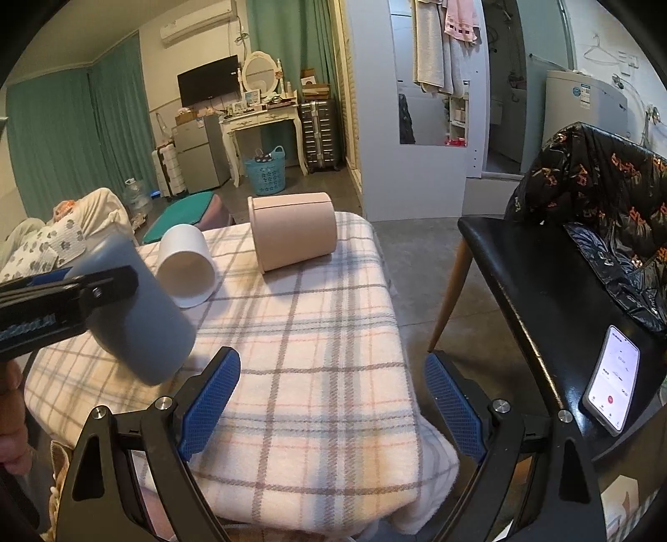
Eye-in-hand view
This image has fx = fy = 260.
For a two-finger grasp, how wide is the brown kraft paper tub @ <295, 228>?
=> About 8.6 cm.
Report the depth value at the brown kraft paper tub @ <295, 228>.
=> About 25.3 cm.
